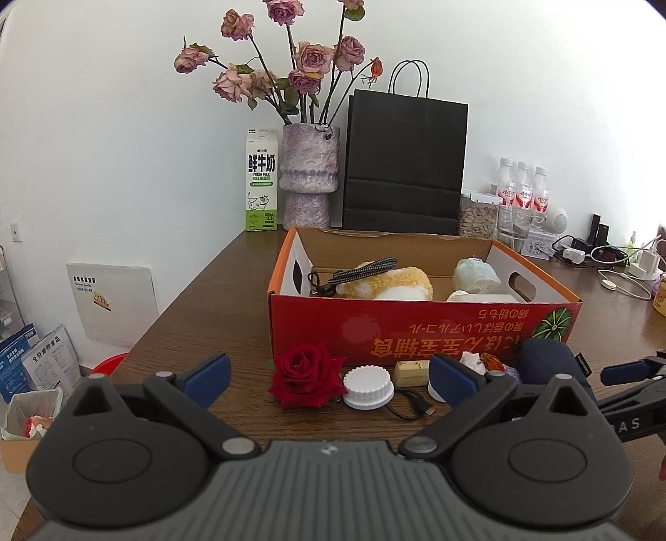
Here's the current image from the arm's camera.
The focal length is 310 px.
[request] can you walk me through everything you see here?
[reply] a dark brown wooden table holds a red open cardboard box with a few things inside, and a red rose, a white ridged lid and some other small items sit in front of it. behind the box there's a vase of dusty pink flowers, a green and white carton, a black paper bag and some bottles against a white wall. black gripper parts with blue pads fill the bottom of the view, and there's a small bin on the floor to the left.
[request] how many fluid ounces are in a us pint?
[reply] there are 16 us fluid ounces in a us pint.
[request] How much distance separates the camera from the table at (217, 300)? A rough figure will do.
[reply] 15 inches.
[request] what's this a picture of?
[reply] it's a robot gripper's view of a cluttered wooden table with a red cardboard box, a vase of flowers and a black paper bag on it.
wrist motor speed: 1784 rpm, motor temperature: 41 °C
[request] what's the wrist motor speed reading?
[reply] the wrist motor speed is 1784 rpm.
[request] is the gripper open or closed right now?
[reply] it's open, with its fingers spread apart.
